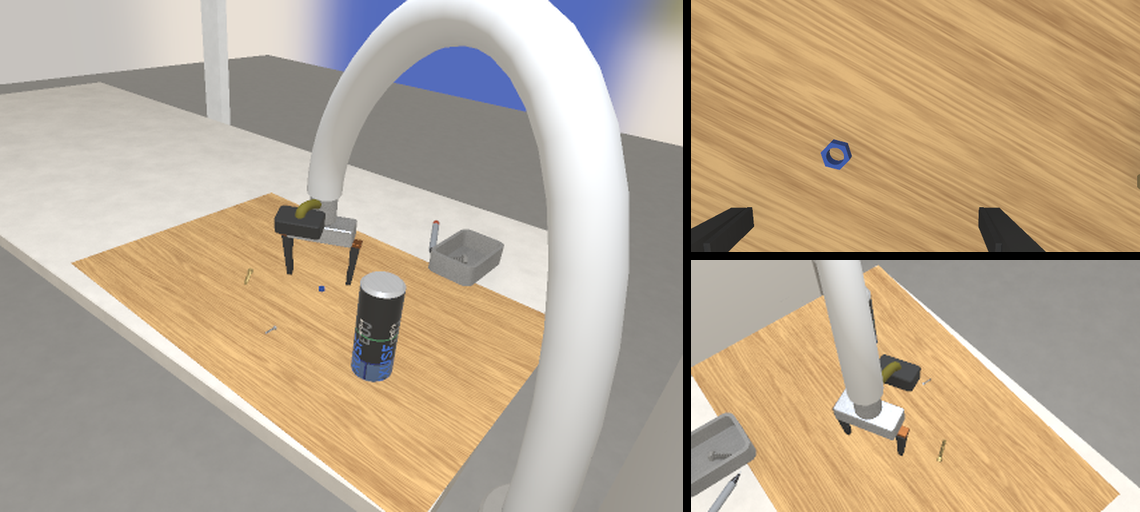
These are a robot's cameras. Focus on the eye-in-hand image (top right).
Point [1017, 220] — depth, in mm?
~130 millimeters
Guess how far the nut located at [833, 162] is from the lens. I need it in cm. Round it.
~12 centimeters
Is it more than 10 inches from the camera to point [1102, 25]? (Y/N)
N
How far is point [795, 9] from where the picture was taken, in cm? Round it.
~11 centimeters
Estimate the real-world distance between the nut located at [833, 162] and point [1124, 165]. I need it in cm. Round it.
~11 centimeters
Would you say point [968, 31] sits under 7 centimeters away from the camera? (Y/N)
N
